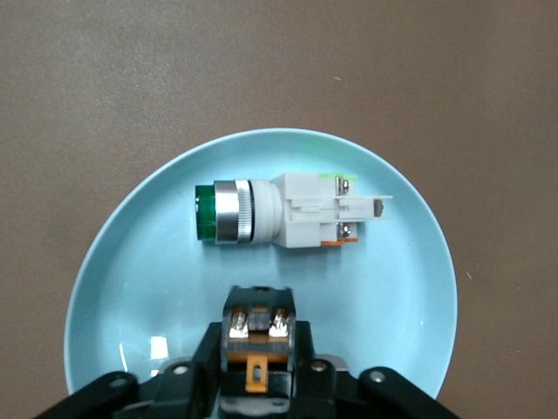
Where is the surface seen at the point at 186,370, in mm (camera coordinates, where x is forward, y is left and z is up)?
(115, 33, -54)

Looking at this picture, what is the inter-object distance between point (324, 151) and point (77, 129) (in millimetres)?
112

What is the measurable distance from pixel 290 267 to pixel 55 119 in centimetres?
12.7

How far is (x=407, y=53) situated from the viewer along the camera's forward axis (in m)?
0.187

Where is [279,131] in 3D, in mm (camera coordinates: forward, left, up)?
(152, 1, 37)

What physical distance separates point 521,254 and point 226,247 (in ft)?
0.618

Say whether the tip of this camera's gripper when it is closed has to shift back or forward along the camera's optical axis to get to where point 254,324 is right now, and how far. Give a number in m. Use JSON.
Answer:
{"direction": "back", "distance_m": 0.031}

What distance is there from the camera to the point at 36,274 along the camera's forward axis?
14.6cm

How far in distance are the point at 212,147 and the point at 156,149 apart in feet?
0.099

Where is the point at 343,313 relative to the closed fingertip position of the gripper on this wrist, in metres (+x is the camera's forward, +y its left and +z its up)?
(0.017, -0.044, 0.008)

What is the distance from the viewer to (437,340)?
0.608 ft

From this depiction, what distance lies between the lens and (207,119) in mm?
162

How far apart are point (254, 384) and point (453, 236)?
0.145 metres

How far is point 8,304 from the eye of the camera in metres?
0.144

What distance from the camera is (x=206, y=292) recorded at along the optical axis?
16.3 centimetres

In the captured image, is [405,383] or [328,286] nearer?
[405,383]

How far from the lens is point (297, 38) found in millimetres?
171

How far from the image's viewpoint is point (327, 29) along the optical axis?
0.573ft

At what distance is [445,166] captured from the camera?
197 mm

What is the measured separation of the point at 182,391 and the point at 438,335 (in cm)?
14.5

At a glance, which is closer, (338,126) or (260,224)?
(260,224)

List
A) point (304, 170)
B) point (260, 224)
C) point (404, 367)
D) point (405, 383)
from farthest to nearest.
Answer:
point (404, 367)
point (304, 170)
point (260, 224)
point (405, 383)

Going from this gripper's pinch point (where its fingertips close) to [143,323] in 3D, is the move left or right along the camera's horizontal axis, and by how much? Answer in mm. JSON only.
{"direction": "left", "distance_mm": 54}

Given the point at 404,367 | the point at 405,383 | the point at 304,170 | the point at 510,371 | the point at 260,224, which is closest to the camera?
the point at 405,383

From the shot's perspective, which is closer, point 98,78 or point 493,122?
point 98,78

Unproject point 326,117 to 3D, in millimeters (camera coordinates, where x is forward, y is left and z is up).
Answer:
(177, -23, 50)

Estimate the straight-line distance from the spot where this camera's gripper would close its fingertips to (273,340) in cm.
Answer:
3.7
